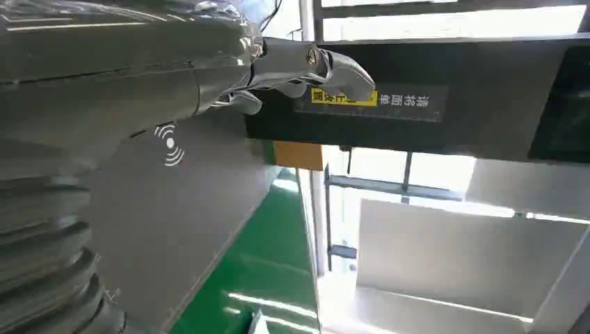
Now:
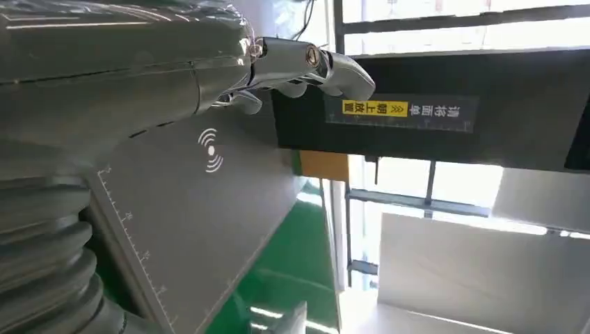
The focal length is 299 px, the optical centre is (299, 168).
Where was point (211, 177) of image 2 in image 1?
[173, 169]
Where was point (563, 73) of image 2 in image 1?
[528, 64]
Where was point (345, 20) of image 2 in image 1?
[324, 4]
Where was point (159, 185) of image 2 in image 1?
[113, 180]
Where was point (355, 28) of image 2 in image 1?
[334, 12]
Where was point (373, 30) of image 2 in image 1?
[352, 15]
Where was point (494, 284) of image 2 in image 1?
[465, 265]
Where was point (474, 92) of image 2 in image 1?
[443, 81]
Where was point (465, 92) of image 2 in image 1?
[435, 81]
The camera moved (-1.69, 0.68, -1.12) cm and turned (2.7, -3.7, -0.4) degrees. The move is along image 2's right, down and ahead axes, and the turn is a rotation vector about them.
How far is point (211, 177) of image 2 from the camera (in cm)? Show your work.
Same point in image 1: (173, 169)
Lens distortion: small
Corrected for the turn = (173, 169) rotated by (-2.7, 3.7, 0.4) degrees = (195, 182)
Disparity in x = 195 - 211 = -16 px
Pixels from centre = 195 - 299 = -104 px
Depth = (focal length * move right - pixels from centre * move ahead) / disparity = (299 * (-1.69) - (-104) * (-1.12)) / (-16) = (-505.31 - 116.48) / (-16) = -621.79 / (-16) = 38.9 cm
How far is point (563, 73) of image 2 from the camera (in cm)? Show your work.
Same point in image 1: (528, 64)
Lens distortion: small
Corrected for the turn = (528, 64) rotated by (-2.7, 3.7, 0.4) degrees = (557, 76)
Disparity in x = 557 - 563 = -6 px, too small to triangulate
Estimated depth: about 32.6 cm
